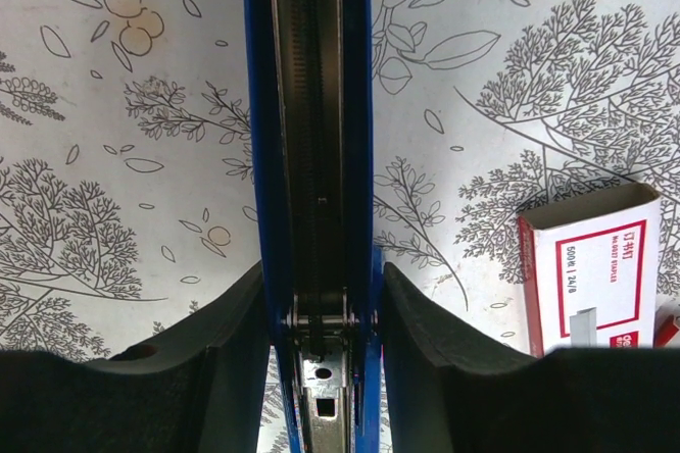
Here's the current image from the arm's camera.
Question: the depth at the box at pixel 589,236? Reply in plain English.
Answer: The box at pixel 589,236 sits about 0.131 metres away.

Question: Right or left: which way to slide the gripper toward the box at pixel 589,236? Reply in plain English.
Answer: Right, as far as I can tell.

